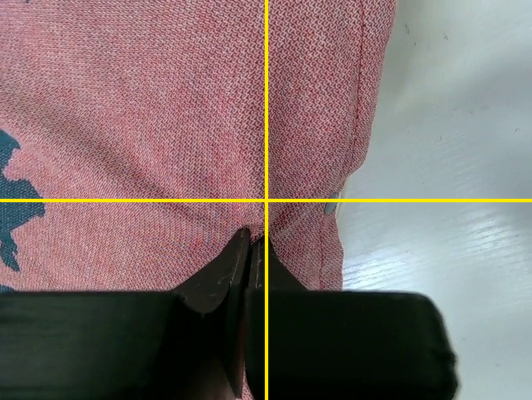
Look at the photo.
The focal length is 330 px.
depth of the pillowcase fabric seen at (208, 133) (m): 0.140
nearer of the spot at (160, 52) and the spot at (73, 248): spot at (160, 52)
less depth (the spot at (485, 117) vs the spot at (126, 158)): spot at (126, 158)
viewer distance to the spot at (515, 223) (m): 0.205
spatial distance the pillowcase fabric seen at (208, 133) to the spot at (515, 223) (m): 0.198
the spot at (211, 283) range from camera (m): 0.086
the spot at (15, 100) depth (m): 0.176
